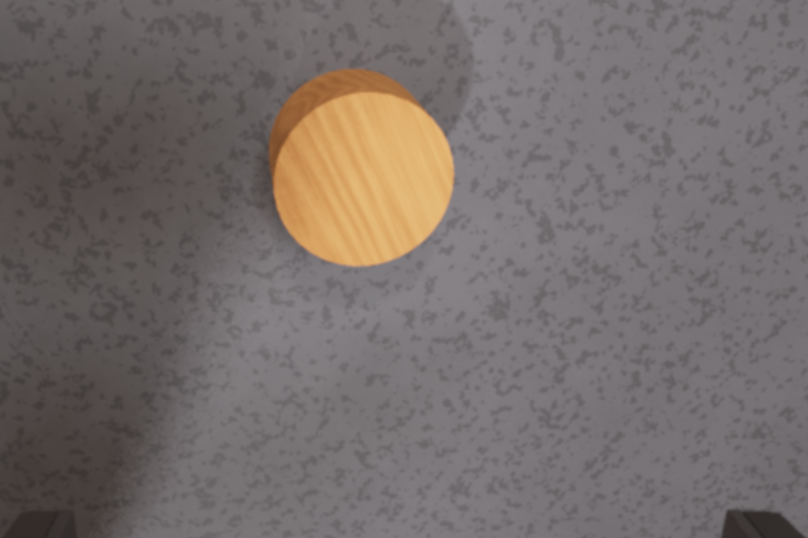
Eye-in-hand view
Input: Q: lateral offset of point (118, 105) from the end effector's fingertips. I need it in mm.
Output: 63 mm to the left, more or less.
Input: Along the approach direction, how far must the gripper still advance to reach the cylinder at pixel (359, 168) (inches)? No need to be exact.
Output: Still 4 in.
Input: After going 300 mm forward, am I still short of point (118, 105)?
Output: No.
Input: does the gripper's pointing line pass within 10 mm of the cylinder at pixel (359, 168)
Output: No.
